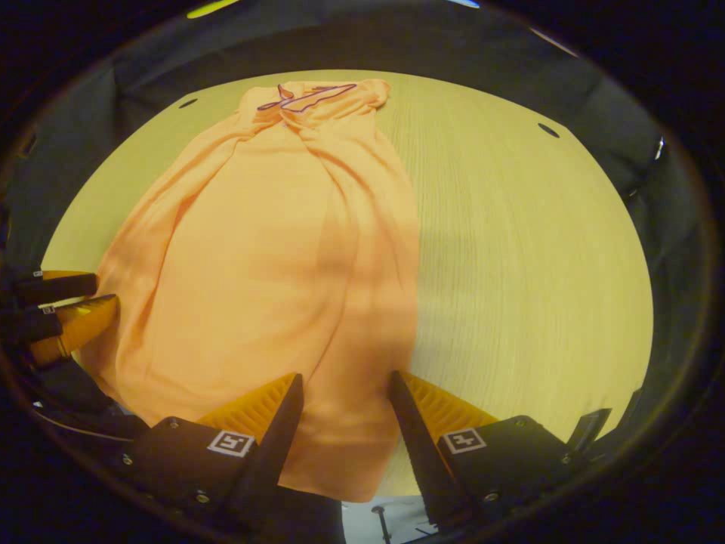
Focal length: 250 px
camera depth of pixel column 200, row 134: 21 cm
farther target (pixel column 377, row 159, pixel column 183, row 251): pixel column 377, row 159
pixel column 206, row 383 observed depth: 12 cm
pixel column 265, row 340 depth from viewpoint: 14 cm
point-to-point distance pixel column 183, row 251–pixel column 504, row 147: 40 cm
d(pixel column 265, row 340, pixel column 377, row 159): 19 cm
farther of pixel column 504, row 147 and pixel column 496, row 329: pixel column 504, row 147
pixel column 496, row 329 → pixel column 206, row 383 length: 20 cm
